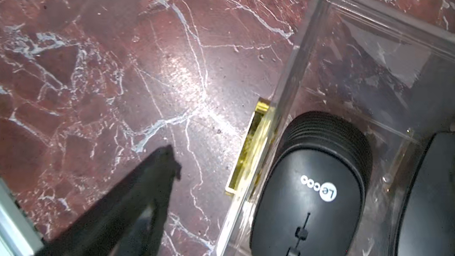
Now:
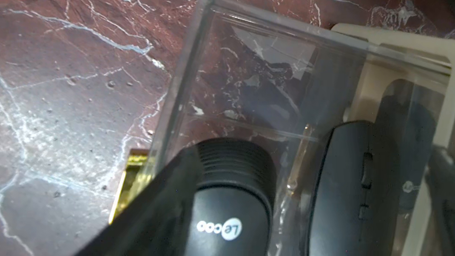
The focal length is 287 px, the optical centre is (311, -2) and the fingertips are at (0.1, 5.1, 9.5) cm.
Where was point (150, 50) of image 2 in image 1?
[291, 35]
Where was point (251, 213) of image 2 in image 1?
[346, 185]
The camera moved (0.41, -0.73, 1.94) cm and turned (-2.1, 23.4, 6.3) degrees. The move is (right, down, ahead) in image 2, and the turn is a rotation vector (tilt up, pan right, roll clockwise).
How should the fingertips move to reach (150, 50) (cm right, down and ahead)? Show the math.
Same point in image 1: (291, 35)
Lens distortion: small
With the camera's turn undone = (291, 35) rotated by (2.1, -23.4, -6.3) degrees = (167, 37)
Disparity in x = 167 - 150 = 17 px
Pixels from centre = 167 - 311 = -144 px
Depth = (focal length * move right - pixels from centre * move ahead) / disparity = (287 * 0.41 - (-144) * 1.94) / 17 = (117.67 - (-279.36)) / 17 = 397.03 / 17 = 23.4 cm
Right of the camera ≈ -13.1 cm
Down from the camera ≈ 4.0 cm
Offset = (right, down, depth) - fingertips = (-13.1, 4.0, 23.4) - (0.1, 5.1, 9.5) = (-13.2, -1.1, 13.9) cm
Would the fingertips close on that exact spot? no
